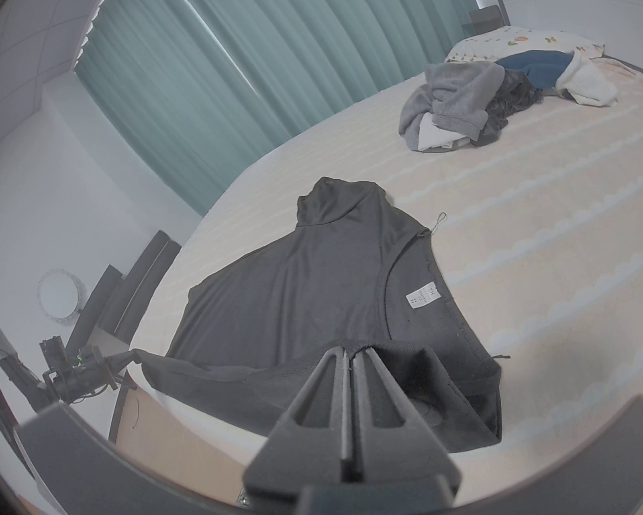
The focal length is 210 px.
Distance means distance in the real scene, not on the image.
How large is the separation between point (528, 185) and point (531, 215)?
0.176 feet

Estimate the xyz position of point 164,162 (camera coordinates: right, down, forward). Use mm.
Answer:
(-1764, -998, 1872)

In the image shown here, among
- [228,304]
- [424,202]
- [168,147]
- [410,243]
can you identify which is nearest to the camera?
[410,243]

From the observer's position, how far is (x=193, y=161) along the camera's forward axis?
1868 millimetres

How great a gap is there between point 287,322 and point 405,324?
0.160 m

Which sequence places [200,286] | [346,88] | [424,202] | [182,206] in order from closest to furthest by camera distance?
[424,202] → [200,286] → [346,88] → [182,206]

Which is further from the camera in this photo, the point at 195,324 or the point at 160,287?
the point at 160,287

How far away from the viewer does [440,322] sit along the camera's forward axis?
0.568 feet

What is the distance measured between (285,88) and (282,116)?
22.9cm

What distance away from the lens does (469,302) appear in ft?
0.548

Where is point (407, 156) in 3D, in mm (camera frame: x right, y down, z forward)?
(170, -201, 365)

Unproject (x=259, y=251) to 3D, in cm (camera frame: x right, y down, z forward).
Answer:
(-13.7, -1.3, 45.5)

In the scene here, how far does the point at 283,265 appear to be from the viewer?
36.8 cm

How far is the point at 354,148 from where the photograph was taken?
53.8 centimetres

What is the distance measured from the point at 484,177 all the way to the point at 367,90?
142.8 cm

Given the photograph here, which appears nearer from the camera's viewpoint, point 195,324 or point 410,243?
point 410,243

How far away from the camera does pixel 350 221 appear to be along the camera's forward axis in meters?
0.338

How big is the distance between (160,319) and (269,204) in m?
0.548

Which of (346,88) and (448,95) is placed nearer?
(448,95)

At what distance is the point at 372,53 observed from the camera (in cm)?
97.3

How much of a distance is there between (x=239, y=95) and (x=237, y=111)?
0.471 feet

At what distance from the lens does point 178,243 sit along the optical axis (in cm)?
222.4

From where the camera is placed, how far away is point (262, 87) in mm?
1265
